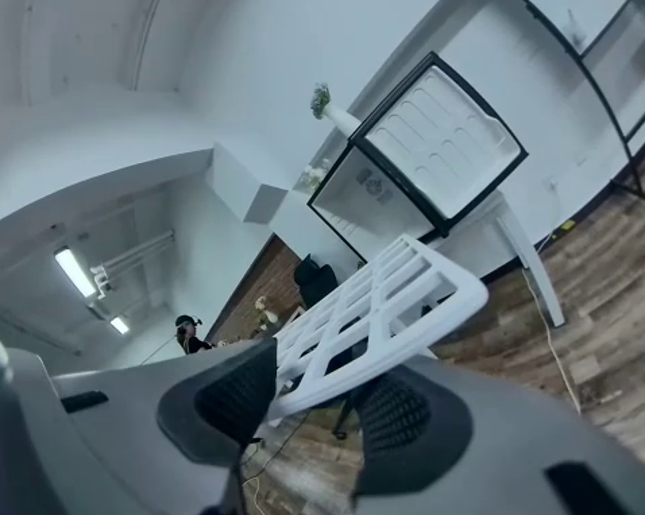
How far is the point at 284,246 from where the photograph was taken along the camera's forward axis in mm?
1897

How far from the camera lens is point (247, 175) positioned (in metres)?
1.240

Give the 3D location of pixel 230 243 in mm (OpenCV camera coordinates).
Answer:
(-994, -147, 2062)

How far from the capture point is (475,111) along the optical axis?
0.447 meters

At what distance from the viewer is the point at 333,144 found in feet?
3.730

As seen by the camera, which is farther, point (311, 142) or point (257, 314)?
point (257, 314)

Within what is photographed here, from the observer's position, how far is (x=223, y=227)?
1.985m

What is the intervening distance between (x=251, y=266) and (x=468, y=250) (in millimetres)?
1975

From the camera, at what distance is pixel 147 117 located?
3.267ft

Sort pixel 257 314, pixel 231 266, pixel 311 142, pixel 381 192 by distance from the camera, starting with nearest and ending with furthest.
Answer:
pixel 381 192 < pixel 311 142 < pixel 231 266 < pixel 257 314

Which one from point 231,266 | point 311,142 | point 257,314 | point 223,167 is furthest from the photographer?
point 257,314

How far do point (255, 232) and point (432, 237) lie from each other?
1.497 meters

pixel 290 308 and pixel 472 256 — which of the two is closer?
pixel 472 256

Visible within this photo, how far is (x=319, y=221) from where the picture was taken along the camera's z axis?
135.8 cm

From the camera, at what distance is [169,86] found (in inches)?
48.28

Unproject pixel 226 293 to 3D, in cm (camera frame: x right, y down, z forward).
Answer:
(-133.4, 50.8, 264.2)

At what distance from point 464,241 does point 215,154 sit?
1.798 m

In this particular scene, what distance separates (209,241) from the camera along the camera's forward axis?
7.360 ft

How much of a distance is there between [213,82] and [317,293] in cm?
184.6

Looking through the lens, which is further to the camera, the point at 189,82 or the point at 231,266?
the point at 231,266

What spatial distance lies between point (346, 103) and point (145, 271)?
4.275m

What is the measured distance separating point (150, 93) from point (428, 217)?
7.504ft

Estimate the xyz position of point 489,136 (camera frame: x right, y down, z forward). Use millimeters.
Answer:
(511, -357, 462)
